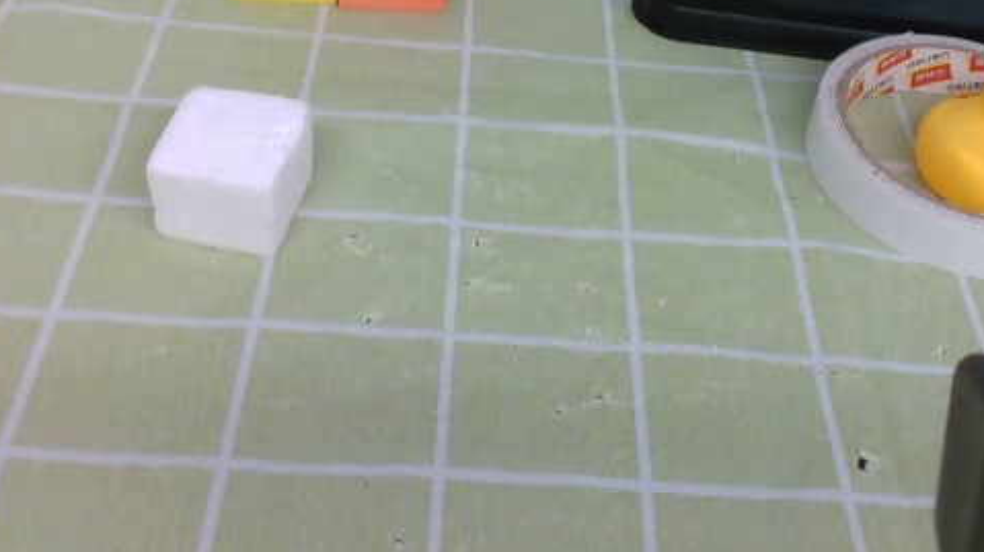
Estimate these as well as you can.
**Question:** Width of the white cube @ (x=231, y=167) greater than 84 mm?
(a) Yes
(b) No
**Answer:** b

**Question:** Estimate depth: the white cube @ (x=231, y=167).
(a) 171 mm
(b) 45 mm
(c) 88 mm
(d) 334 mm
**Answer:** d

